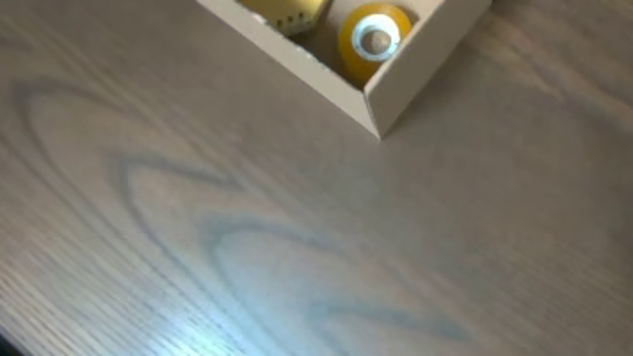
Operator: If I'm looking through this camera, how far away is point (475, 59)?
Robot: ~427 millimetres
Operator: What's the depth of point (377, 264) in this frame?
Robot: ~412 millimetres
Operator: What's the distance from my viewpoint to point (422, 168)?
Robot: ~419 millimetres
Operator: In the actual world, point (226, 100) is how far from point (475, 59)?
Robot: ~193 millimetres
